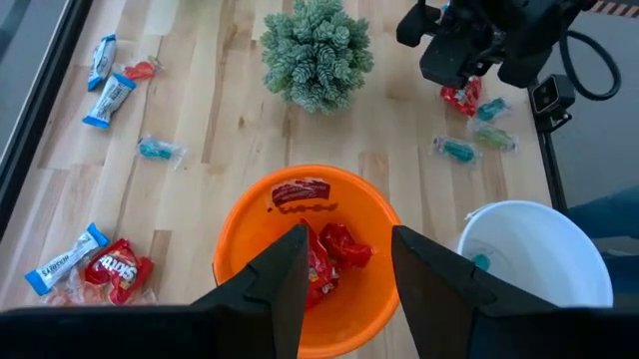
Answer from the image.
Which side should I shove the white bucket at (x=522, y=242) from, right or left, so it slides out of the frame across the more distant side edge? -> right
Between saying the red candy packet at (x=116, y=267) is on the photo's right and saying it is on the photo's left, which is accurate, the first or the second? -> the second
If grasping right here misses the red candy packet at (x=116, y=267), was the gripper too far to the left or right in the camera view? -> right
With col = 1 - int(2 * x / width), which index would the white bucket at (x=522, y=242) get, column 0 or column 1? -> column 0
